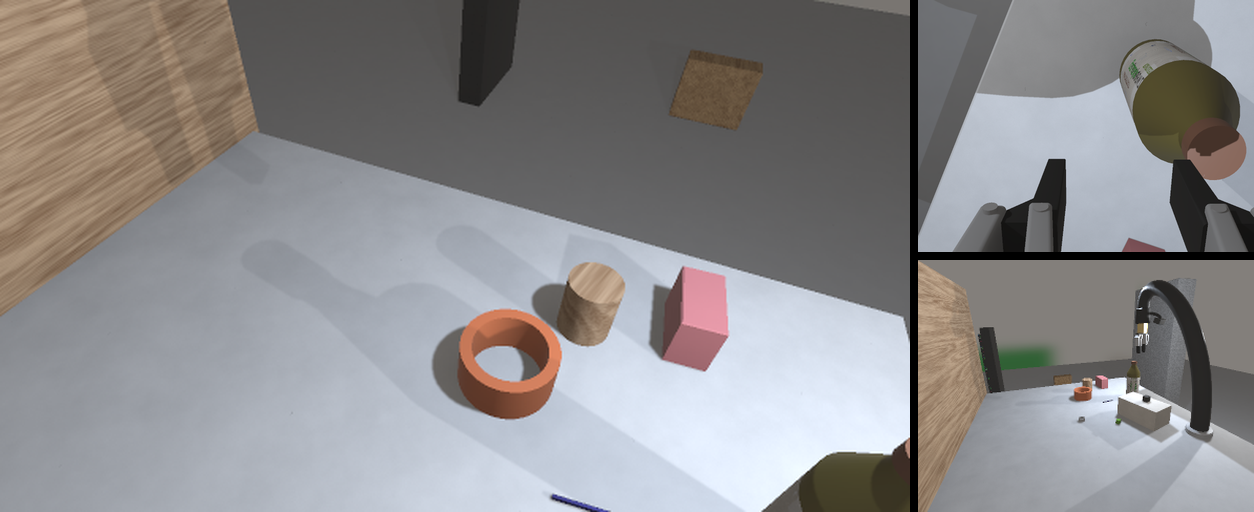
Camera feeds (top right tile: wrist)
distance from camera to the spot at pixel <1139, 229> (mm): 443
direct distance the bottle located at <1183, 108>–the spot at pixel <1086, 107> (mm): 183
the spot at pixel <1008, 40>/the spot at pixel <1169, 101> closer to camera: spot at pixel <1169, 101>
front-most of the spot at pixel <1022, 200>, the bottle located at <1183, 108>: bottle located at <1183, 108>
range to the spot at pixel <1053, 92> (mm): 392
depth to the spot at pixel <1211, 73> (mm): 241
